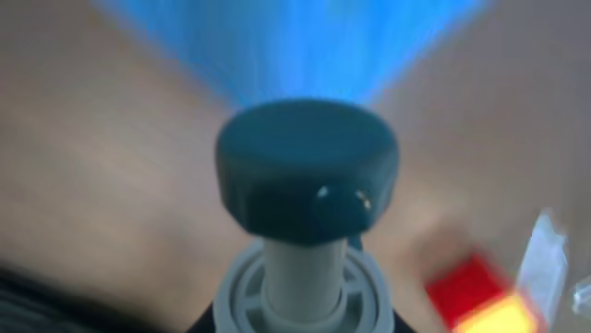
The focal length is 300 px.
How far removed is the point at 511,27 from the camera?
0.779 feet

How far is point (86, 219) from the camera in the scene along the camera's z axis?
25.9cm

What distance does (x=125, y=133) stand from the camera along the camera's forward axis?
228 mm

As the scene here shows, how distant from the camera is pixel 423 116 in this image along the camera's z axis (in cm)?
26.4

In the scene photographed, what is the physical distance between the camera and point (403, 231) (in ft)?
1.08

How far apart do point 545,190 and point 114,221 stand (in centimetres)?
45.1

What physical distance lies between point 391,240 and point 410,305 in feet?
0.44

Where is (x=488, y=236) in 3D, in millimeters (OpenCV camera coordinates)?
(240, 83, 357)

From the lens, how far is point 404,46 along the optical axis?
0.751ft

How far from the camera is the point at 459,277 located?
0.37 meters

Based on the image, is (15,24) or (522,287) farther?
(522,287)

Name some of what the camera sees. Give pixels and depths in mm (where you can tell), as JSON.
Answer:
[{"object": "blue cloth", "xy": [287, 46], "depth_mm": 215}, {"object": "pipette", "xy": [305, 186]}, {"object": "brown table", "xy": [93, 166], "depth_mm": 237}]

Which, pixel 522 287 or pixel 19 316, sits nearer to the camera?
pixel 19 316

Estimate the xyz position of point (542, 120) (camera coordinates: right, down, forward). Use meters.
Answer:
(0.246, -0.045, 0.288)

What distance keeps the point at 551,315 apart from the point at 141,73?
66.1cm

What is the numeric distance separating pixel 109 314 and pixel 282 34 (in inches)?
13.44

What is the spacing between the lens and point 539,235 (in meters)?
0.37

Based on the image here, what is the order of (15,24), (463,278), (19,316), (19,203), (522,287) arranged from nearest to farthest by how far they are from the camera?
(15,24)
(19,203)
(19,316)
(463,278)
(522,287)
